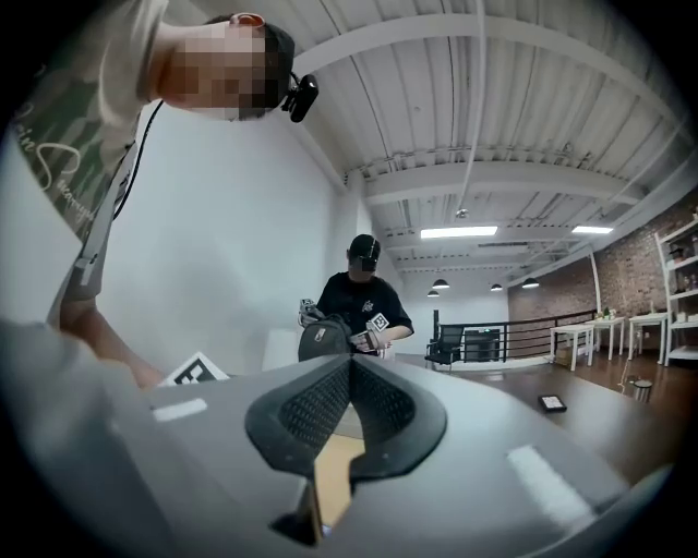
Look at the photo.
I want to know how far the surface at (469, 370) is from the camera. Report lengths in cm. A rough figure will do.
I'd say 271 cm.
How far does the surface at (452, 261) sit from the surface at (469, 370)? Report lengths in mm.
2947 mm or so.
